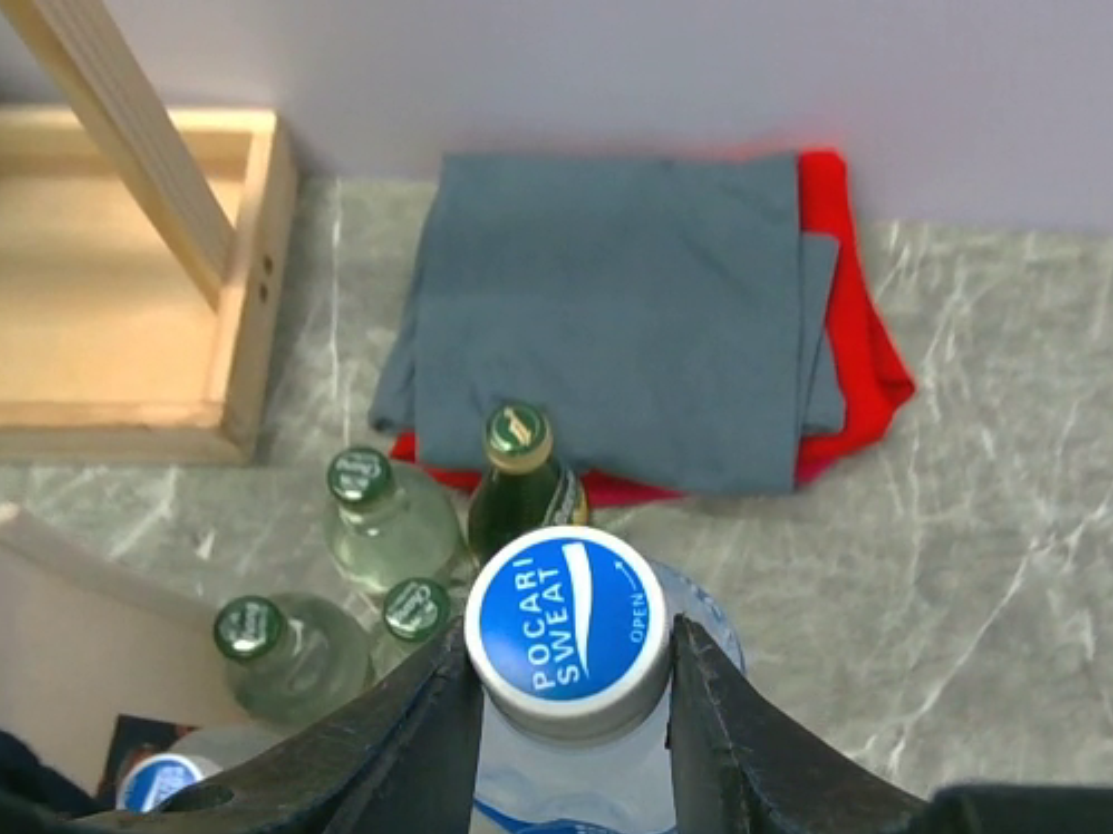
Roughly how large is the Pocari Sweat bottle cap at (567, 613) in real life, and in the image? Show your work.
Real size: about 3.2 cm
Edge pixels: (567, 527), (567, 741)
Apparent size = 741 - 527 = 214 px
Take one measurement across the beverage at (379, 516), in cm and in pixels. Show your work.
Real size: about 5.9 cm
Edge pixels: (327, 531), (447, 498)
Apparent size = sqrt((447 - 327)^2 + (531 - 498)^2) = 124 px
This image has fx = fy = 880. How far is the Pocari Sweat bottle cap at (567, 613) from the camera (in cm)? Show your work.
Distance = focal length * real size / apparent size = 880 * 3.2 / 214 = 13.2 cm
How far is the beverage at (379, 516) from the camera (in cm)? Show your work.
Distance = focal length * real size / apparent size = 880 * 5.9 / 124 = 41.9 cm
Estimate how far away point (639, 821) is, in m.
0.16
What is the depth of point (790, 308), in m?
0.55
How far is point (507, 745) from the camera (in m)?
0.15
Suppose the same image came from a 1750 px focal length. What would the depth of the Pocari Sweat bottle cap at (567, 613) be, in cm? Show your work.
Distance = focal length * real size / apparent size = 1750 * 3.2 / 214 = 26.2 cm
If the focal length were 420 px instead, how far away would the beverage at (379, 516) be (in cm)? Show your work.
Distance = focal length * real size / apparent size = 420 * 5.9 / 124 = 20.0 cm
